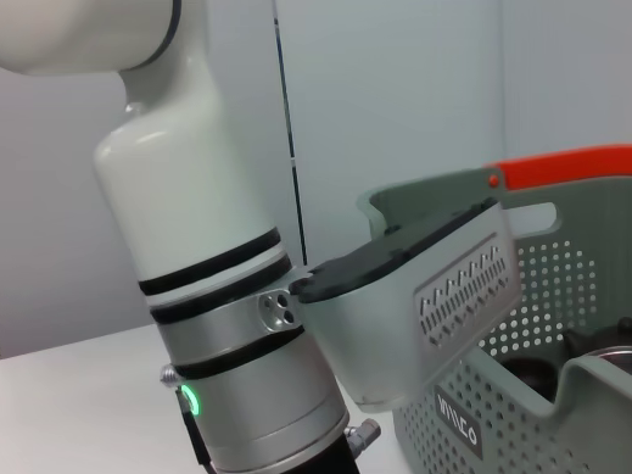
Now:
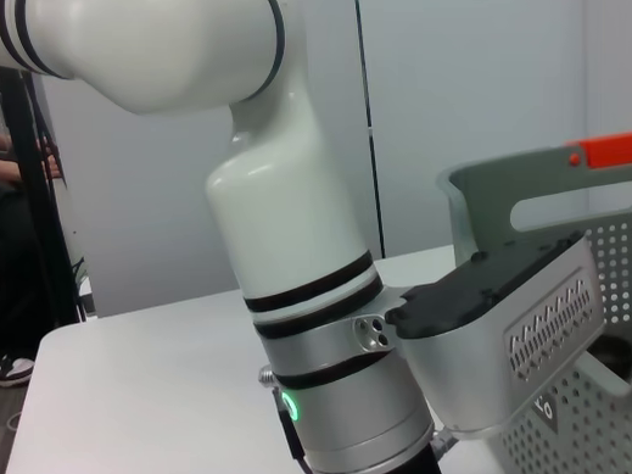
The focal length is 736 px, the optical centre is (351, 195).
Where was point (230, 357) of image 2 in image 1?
[143, 397]
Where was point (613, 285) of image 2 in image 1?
[534, 307]
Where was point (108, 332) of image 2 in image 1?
[14, 370]
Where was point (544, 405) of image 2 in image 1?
[469, 430]
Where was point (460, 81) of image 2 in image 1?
[382, 107]
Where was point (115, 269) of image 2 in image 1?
[19, 308]
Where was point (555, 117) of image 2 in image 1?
[476, 144]
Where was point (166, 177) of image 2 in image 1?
[75, 208]
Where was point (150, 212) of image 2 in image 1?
[58, 246]
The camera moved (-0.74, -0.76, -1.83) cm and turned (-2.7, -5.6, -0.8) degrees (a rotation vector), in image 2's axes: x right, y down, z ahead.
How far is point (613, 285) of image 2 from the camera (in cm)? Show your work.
In image 1: (534, 307)
Lens distortion: small
Corrected for the turn = (534, 307) rotated by (2.7, 5.6, 0.8) degrees = (610, 278)
Disparity in y = 278 − 285 = -7 px, too small to triangulate
Depth ≈ 61.7 cm
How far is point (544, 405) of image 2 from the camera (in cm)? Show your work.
In image 1: (469, 430)
Lens distortion: small
Corrected for the turn = (469, 430) rotated by (2.7, 5.6, 0.8) degrees = (539, 399)
Disparity in y = 399 − 405 = -6 px, too small to triangulate
Depth ≈ 41.0 cm
